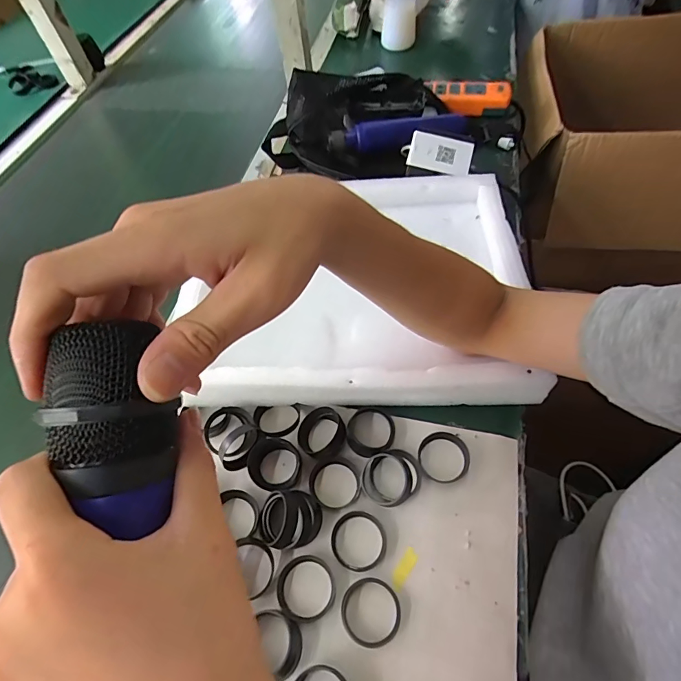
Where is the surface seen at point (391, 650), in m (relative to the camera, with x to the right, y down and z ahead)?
(0.037, 0.221, 0.299)

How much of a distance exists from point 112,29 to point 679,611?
1791 millimetres

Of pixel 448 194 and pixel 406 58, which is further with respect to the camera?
pixel 406 58

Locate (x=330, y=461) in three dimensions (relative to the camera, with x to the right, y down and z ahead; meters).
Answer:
(-0.009, 0.110, 0.377)

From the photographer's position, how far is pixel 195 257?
0.158 m

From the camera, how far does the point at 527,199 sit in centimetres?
72.4

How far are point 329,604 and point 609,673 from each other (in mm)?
228

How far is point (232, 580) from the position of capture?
148mm

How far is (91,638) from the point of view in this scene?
0.116m

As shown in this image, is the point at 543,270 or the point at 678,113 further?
the point at 678,113

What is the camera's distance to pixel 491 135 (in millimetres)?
606

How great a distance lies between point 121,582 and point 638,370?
0.303 m

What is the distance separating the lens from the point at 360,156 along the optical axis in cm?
58.2

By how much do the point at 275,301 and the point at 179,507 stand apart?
0.087m

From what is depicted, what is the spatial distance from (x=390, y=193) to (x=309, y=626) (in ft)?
1.507

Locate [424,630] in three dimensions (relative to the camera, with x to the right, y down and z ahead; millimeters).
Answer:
(61, 211, 304)

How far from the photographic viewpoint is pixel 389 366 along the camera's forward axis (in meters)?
0.381

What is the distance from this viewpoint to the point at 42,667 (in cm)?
11.3

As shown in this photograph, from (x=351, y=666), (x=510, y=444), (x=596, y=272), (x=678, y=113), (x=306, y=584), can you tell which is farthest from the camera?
(x=678, y=113)

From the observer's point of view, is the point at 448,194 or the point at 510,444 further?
the point at 448,194

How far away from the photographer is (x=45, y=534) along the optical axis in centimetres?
12.7

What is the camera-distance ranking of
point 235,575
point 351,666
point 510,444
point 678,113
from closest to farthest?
point 235,575 → point 351,666 → point 510,444 → point 678,113

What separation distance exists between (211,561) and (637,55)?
118.2 cm
